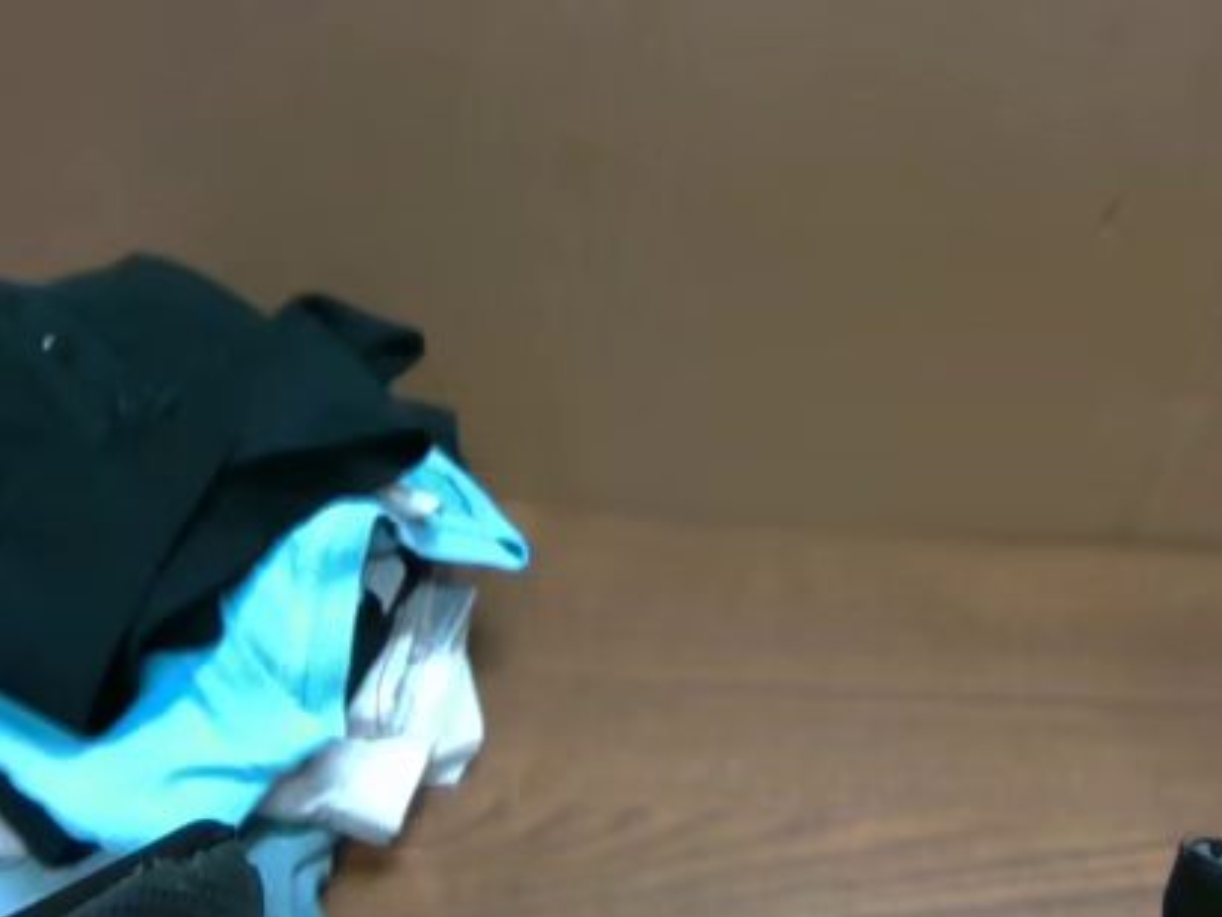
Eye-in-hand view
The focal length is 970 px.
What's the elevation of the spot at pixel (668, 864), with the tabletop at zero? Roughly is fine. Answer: 0.00 metres.
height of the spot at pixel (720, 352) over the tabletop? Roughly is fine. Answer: 0.12 metres.
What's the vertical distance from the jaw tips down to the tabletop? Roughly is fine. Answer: 0.26 metres.
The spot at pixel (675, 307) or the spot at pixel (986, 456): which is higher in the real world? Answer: The spot at pixel (675, 307).
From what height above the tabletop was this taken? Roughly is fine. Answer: 0.34 metres.
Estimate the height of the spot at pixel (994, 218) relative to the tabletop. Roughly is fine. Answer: 0.22 metres.
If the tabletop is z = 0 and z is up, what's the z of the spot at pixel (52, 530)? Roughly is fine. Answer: 0.15 metres.
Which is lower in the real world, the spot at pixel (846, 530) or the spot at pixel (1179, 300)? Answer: The spot at pixel (846, 530).
